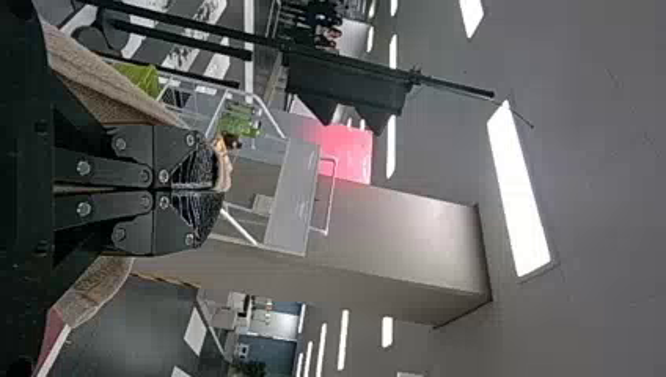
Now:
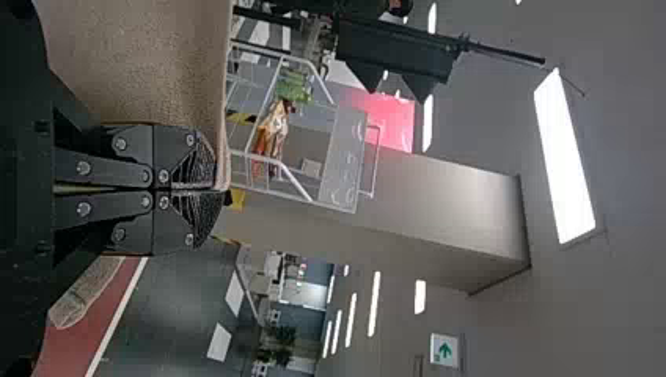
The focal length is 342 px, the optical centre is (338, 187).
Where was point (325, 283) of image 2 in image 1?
[296, 312]
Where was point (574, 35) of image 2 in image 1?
[520, 69]
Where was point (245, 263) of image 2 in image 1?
[207, 298]
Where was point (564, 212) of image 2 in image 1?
[520, 245]
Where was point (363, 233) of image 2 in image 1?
[319, 271]
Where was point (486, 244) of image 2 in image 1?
[446, 278]
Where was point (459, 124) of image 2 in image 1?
[420, 152]
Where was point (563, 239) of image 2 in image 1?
[520, 272]
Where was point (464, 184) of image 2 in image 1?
[422, 216]
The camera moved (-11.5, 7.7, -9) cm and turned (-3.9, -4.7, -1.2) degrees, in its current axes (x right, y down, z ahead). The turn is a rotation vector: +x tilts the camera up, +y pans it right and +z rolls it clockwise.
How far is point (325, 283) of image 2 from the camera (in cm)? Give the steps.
Same point in image 1: (296, 312)
Lens distortion: small
Corrected for the turn = (296, 312) rotated by (3.9, 4.7, 1.2) degrees = (323, 285)
Parallax in x = 323 − 325 = -2 px, too small to triangulate
Depth ≈ 1088.4 cm
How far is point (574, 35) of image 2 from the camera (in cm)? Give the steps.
Same point in image 1: (520, 69)
Lens distortion: small
Corrected for the turn = (520, 69) rotated by (3.9, 4.7, 1.2) degrees = (566, 40)
Parallax in x = 566 − 574 = -8 px, too small to triangulate
Depth ≈ 230.3 cm
